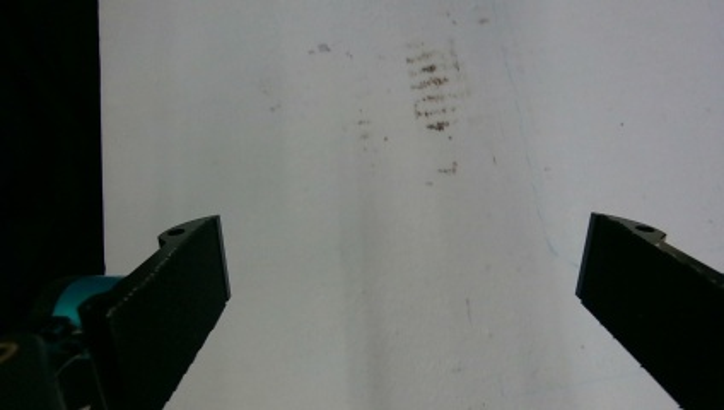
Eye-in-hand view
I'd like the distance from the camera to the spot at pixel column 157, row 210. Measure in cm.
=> 24.9 cm from the camera.
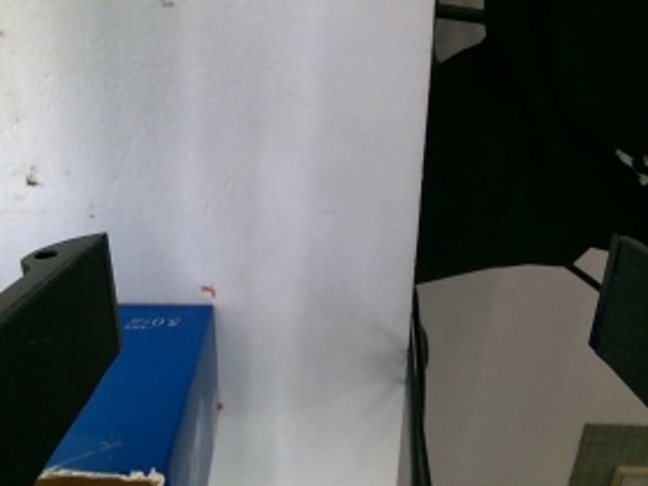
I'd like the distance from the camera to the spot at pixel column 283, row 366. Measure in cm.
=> 36.5 cm from the camera.
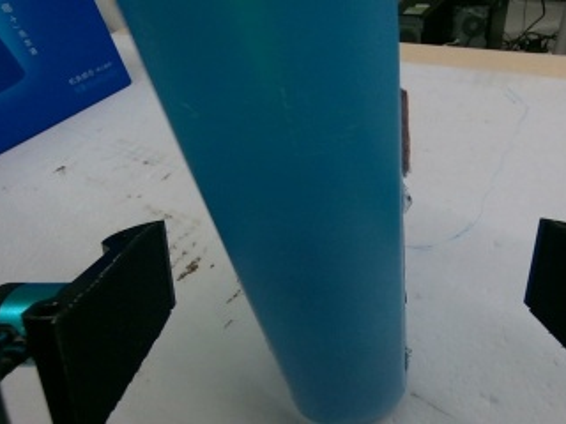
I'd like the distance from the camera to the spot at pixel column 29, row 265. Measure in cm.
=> 23.0 cm from the camera.
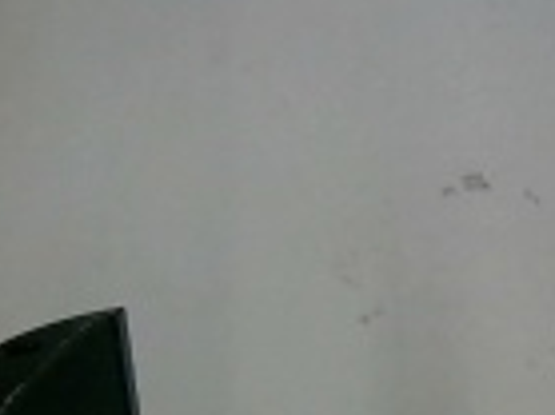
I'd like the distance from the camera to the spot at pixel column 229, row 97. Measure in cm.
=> 30.7 cm from the camera.
